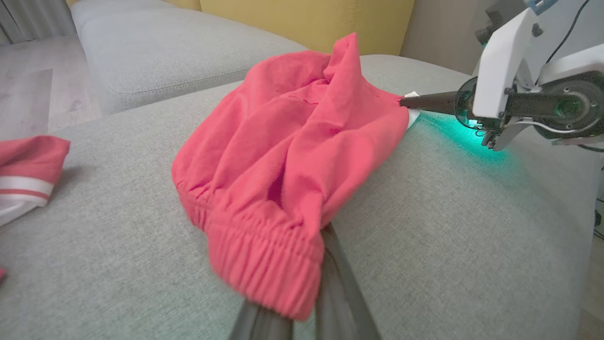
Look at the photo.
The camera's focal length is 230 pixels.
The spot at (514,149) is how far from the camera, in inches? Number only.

10.1

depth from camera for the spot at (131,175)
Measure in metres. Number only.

0.188

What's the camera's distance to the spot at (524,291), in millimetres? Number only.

143

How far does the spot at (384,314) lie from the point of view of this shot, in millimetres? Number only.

125

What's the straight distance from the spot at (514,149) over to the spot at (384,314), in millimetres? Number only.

261

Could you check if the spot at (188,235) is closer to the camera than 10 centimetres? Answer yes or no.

no

